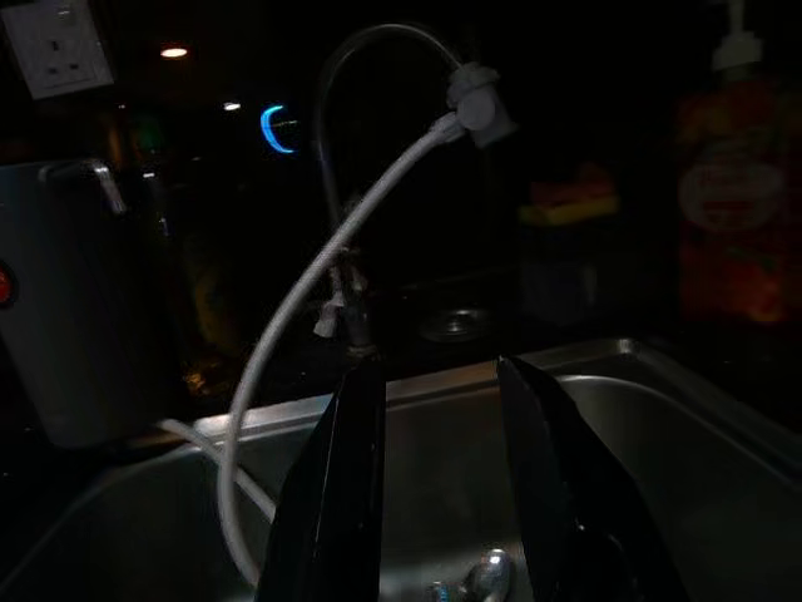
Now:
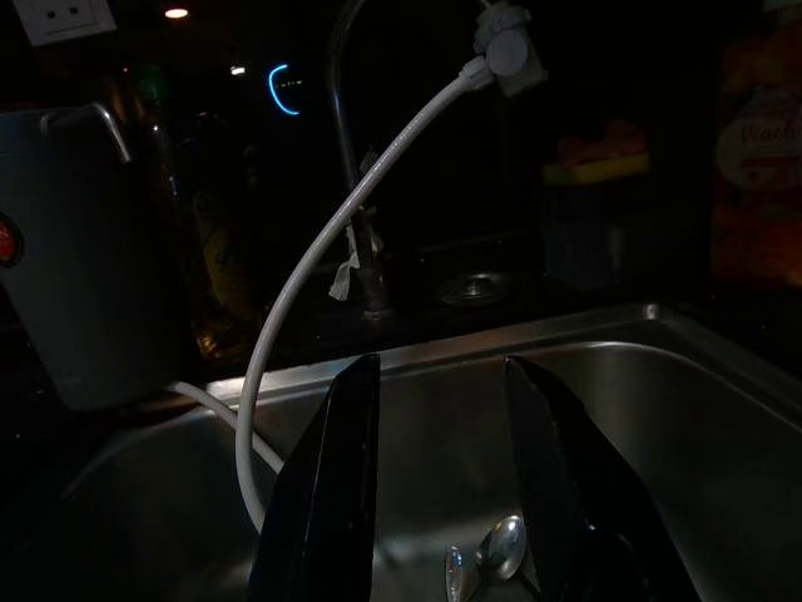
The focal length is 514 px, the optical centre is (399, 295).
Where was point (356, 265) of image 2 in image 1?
[340, 303]
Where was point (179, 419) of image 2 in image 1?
[167, 456]
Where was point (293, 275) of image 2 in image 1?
[279, 315]
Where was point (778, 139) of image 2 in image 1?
[733, 185]
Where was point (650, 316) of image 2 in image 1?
[624, 351]
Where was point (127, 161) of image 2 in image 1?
[120, 211]
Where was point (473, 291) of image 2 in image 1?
[454, 327]
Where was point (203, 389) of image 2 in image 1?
[190, 426]
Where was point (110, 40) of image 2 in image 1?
[108, 90]
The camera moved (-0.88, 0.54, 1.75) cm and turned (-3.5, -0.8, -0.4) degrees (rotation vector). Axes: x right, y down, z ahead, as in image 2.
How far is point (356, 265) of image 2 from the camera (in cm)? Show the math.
Match in image 1: (340, 303)
Lens distortion: small
With the camera's turn undone = (340, 303) rotated by (3.5, 0.8, 0.4) degrees = (347, 271)
Disparity in x = 347 - 356 = -9 px, too small to triangulate
Depth by eye ≈ 45.4 cm
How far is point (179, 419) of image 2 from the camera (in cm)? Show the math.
Match in image 1: (167, 456)
Lens distortion: small
With the camera's turn undone = (167, 456) rotated by (3.5, 0.8, 0.4) degrees = (178, 420)
Disparity in x = 178 - 179 = -1 px, too small to triangulate
Depth by eye ≈ 43.4 cm
